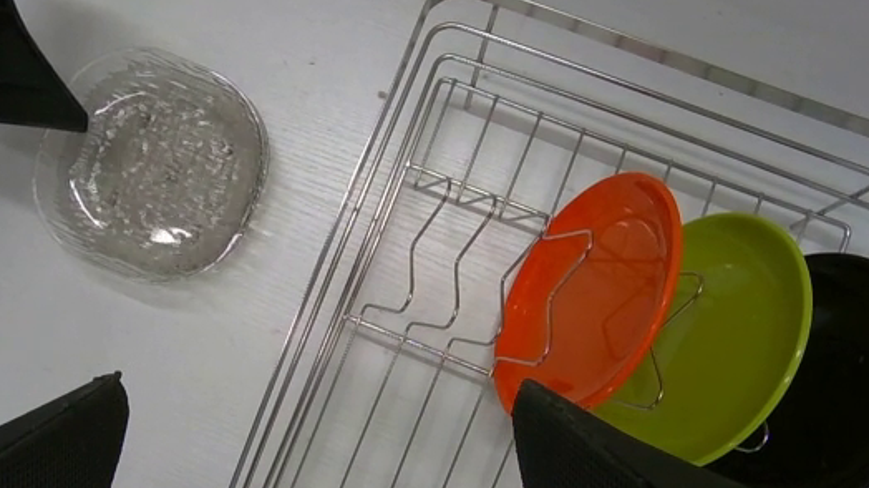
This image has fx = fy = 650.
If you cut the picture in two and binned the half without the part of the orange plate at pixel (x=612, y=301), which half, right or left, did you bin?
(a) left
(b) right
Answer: a
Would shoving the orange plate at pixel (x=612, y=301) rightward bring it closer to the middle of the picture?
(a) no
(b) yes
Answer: a
